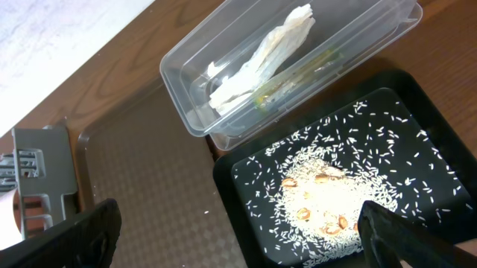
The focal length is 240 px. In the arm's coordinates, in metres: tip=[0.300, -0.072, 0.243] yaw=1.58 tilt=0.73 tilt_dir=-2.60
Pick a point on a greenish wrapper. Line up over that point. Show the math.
Greenish wrapper: pixel (297, 83)
Spot straight below the gripper: (313, 191)
Error right in the picture ≈ -0.012 m
Error up in the picture ≈ 0.143 m
Picture right, in the arm's axes = (cos(yaw), sin(yaw)) = (cos(1.58), sin(1.58)) = (-0.009, 1.000)
Picture up, in the arm's axes = (-sin(yaw), cos(yaw)) = (-1.000, -0.009)
Move = error right × picture right + error up × picture up = -0.012 × (-0.009, 1.000) + 0.143 × (-1.000, -0.009) = (-0.143, -0.013) m
Goal = tip + move = (0.300, -0.072) + (-0.143, -0.013) = (0.157, -0.085) m
Length of the move = √((-0.143)² + (-0.013)²) = 0.144 m
Already lined up (within 0.02 m)? 0.144 ≥ 0.02, so no
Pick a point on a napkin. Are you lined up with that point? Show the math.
Napkin: pixel (261, 59)
Spot straight below the gripper: (313, 191)
Error right in the picture ≈ -0.063 m
Error up in the picture ≈ 0.189 m
Picture right, in the arm's axes = (cos(yaw), sin(yaw)) = (cos(1.58), sin(1.58)) = (-0.009, 1.000)
Picture up, in the arm's axes = (-sin(yaw), cos(yaw)) = (-1.000, -0.009)
Move = error right × picture right + error up × picture up = -0.063 × (-0.009, 1.000) + 0.189 × (-1.000, -0.009) = (-0.188, -0.065) m
Goal = tip + move = (0.300, -0.072) + (-0.188, -0.065) = (0.112, -0.137) m
Length of the move = √((-0.188)² + (-0.065)²) = 0.199 m
Lined up (within 0.02 m)? 0.199 ≥ 0.02, so no
